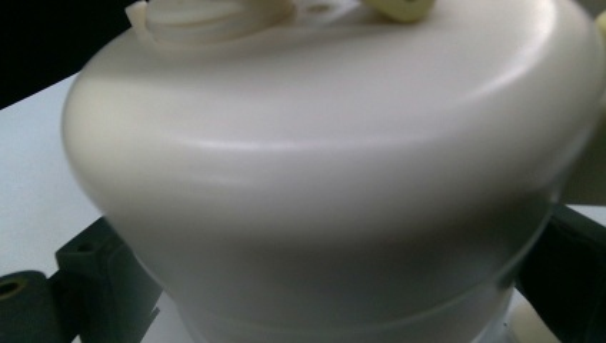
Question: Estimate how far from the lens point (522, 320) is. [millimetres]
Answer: Around 108 mm.

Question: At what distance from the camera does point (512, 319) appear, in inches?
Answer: Around 4 in.

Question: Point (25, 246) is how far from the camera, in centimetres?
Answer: Around 18 cm.

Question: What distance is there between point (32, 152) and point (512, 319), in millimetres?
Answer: Around 334 mm.

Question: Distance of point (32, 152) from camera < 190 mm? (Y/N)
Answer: N.

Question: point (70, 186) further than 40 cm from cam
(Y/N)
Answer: N.

